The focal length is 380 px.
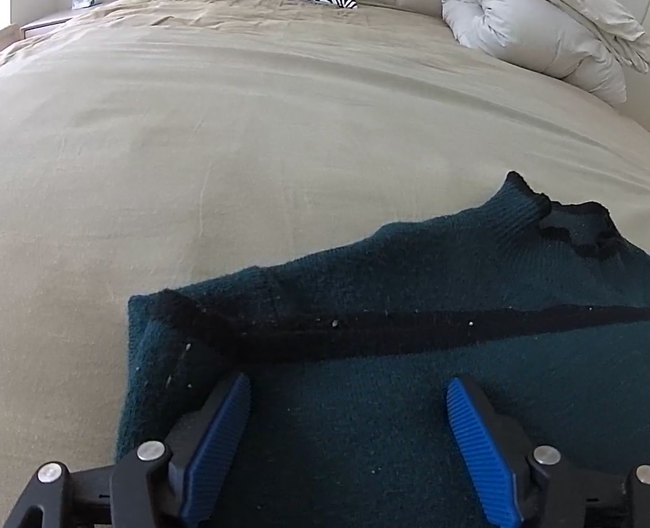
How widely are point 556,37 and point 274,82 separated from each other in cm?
96.3

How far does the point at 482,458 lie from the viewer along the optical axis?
0.074m

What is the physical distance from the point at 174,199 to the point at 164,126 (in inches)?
3.47

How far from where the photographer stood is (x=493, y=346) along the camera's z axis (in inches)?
5.09

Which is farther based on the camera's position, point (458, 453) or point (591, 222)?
point (591, 222)

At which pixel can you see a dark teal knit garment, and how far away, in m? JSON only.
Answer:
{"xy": [367, 429], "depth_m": 0.100}

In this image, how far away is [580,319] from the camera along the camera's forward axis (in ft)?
0.491

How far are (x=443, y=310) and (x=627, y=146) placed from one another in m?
0.734

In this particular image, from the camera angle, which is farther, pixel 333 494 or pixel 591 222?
pixel 591 222

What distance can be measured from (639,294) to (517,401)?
6.44 inches

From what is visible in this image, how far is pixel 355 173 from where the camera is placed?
22.0 cm

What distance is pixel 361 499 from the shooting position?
0.278ft

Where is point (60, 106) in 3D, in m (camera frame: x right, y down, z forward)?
(-0.223, -0.134, 0.237)

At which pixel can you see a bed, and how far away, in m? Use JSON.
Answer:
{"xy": [113, 174], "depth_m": 0.181}

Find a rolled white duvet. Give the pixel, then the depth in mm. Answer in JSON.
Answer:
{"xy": [536, 11], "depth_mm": 750}

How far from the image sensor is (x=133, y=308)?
113 mm

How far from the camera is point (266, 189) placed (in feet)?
0.629

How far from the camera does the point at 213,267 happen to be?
14.7 centimetres

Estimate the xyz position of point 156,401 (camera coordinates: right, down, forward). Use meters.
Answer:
(-0.046, 0.037, 0.090)

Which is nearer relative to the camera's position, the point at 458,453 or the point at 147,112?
the point at 458,453
